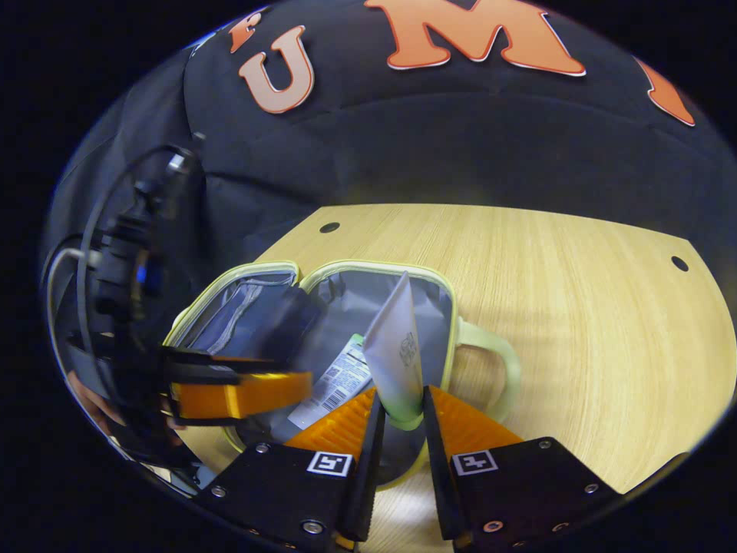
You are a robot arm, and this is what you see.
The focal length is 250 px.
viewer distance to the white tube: 93 mm.
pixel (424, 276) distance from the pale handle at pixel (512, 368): 157 mm.
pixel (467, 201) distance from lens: 491 mm.
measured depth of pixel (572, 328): 225 mm.
